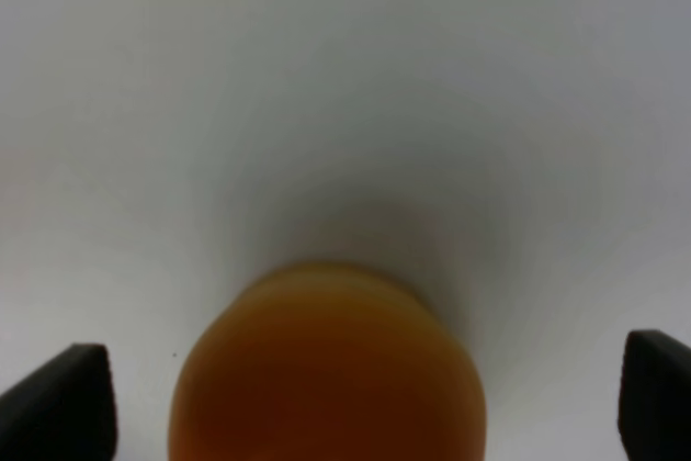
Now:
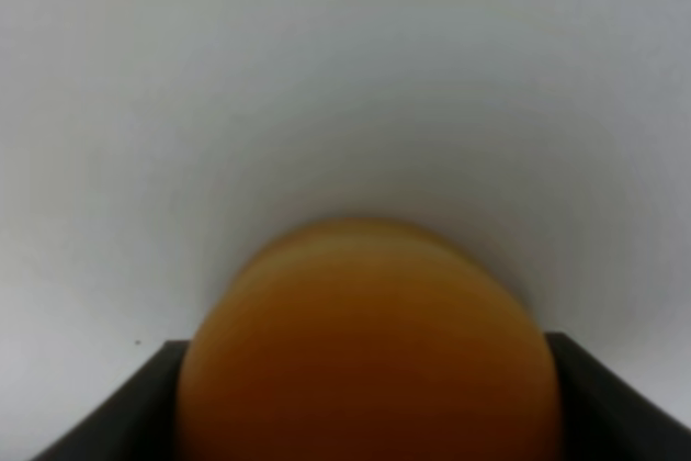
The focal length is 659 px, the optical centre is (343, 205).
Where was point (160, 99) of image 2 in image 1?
[205, 174]
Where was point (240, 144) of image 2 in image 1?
[262, 208]
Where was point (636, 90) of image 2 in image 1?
[556, 180]
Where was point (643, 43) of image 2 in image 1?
[559, 147]
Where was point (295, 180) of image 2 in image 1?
[302, 237]
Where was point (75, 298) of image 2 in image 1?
[128, 322]
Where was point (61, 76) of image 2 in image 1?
[134, 155]
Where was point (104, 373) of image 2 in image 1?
[154, 375]
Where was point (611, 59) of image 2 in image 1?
[536, 157]
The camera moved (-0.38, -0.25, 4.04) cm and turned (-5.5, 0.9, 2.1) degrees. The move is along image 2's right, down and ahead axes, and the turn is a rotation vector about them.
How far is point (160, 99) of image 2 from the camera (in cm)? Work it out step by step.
Match in image 1: (205, 174)
Lens distortion: small
Without the rotation = (205, 174) rotated by (5.5, -0.9, -2.1) degrees = (191, 115)
Shift in x = 191 - 160 = 31 px
Pixels from centre = 191 - 343 = -152 px
Depth = (focal length · move right - pixels from centre · move ahead) / shift = (659 · (-0.38) - (-152) · 4.04) / 31 = (-250.42 - (-614.08)) / 31 = 363.66 / 31 = 11.7 cm
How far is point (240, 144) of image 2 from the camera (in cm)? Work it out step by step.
Match in image 1: (262, 208)
Lens distortion: small
Without the rotation = (262, 208) rotated by (5.5, -0.9, -2.1) degrees = (250, 148)
Shift in x = 250 - 240 = 10 px
Pixels from centre = 250 - 343 = -93 px
Depth = (focal length · move right - pixels from centre · move ahead) / shift = (659 · (-0.38) - (-93) · 4.04) / 10 = (-250.42 - (-375.72)) / 10 = 125.3 / 10 = 12.5 cm
